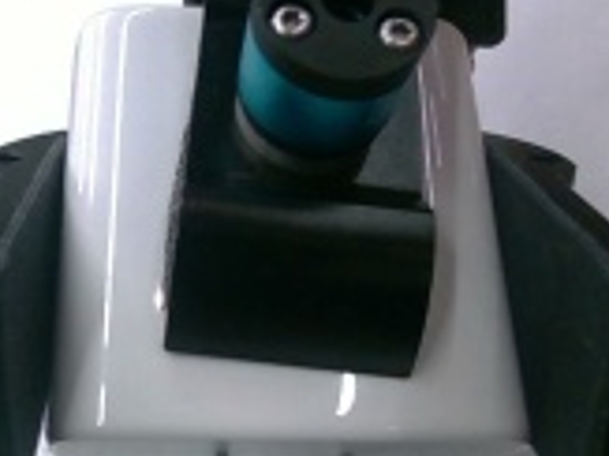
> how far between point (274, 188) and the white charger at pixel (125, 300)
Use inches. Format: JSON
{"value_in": 0.8}
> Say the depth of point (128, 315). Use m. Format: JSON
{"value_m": 0.086}
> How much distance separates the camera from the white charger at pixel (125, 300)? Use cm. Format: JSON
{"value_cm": 8.6}
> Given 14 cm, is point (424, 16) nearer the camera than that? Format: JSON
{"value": true}
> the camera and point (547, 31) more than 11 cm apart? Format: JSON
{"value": true}
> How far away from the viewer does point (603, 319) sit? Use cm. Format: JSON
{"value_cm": 7.7}
